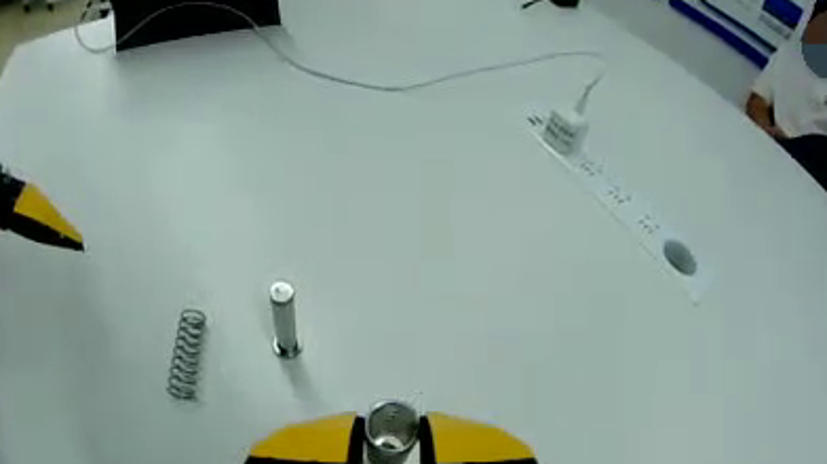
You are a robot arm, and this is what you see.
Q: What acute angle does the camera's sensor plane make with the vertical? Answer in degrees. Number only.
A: 47
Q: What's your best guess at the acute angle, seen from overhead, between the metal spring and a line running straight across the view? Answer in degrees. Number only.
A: 83
